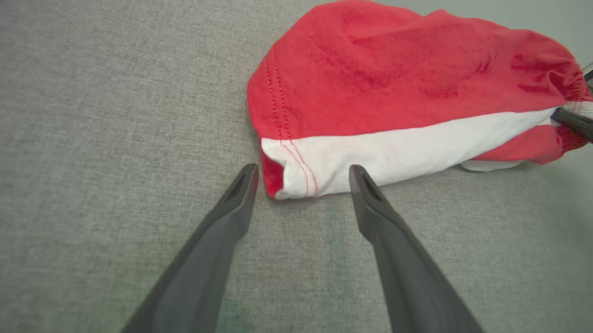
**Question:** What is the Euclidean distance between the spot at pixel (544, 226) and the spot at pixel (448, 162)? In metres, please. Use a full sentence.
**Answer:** The actual distance between the spot at pixel (544, 226) and the spot at pixel (448, 162) is close to 0.130m.

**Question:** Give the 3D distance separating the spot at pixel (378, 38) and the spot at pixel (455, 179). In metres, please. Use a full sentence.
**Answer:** The distance separating the spot at pixel (378, 38) and the spot at pixel (455, 179) is roughly 0.112m.

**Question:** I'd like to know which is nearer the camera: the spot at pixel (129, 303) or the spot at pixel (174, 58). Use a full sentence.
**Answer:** Of the spot at pixel (129, 303) and the spot at pixel (174, 58), the camera is closer to the spot at pixel (129, 303).

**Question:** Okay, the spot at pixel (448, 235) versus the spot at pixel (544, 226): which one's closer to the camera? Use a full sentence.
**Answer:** Depth-wise, of the spot at pixel (448, 235) and the spot at pixel (544, 226), the nearer is the spot at pixel (448, 235).

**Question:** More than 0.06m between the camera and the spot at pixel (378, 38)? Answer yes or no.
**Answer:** yes

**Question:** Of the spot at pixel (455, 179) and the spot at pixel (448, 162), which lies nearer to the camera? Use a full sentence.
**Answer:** From the camera's viewpoint, the closer of the spot at pixel (455, 179) and the spot at pixel (448, 162) is the spot at pixel (448, 162).

